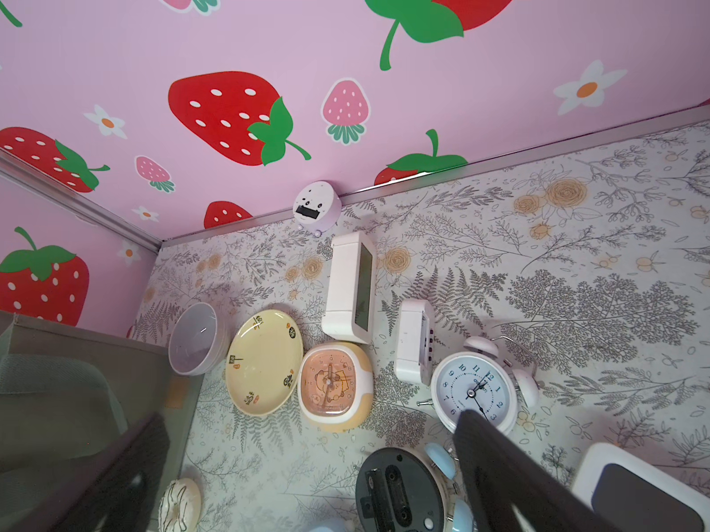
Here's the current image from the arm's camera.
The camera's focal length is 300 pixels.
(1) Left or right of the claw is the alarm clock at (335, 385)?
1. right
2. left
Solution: 1. right
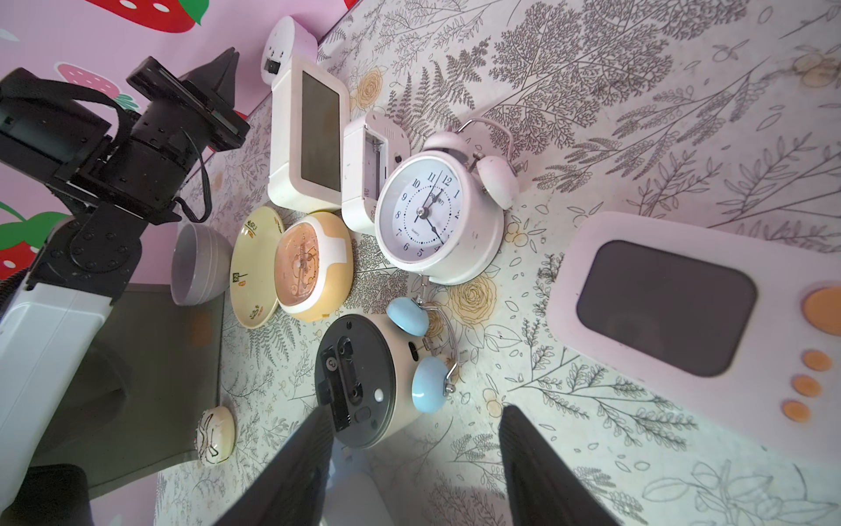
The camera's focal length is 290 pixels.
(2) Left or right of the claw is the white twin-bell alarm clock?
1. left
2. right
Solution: 2. right
